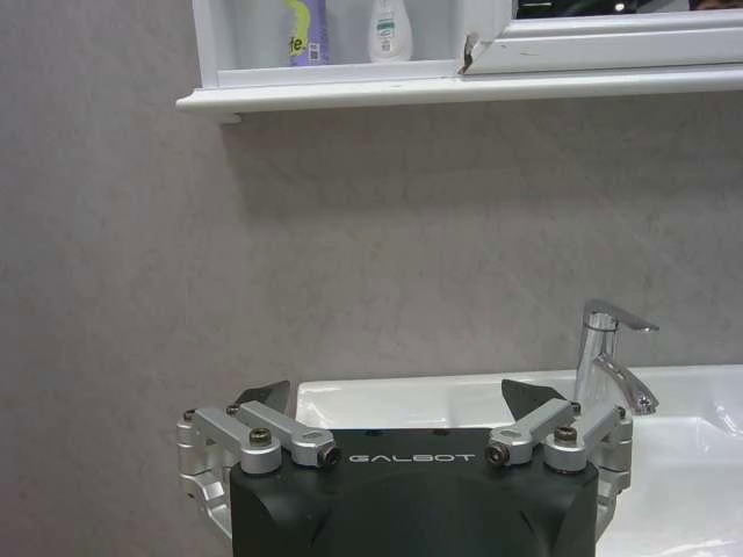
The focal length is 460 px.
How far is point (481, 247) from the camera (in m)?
0.61
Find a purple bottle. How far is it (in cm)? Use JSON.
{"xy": [308, 35], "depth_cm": 48.7}
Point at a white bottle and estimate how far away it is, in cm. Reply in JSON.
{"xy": [390, 34], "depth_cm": 47.3}
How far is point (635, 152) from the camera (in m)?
0.58
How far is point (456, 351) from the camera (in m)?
0.65
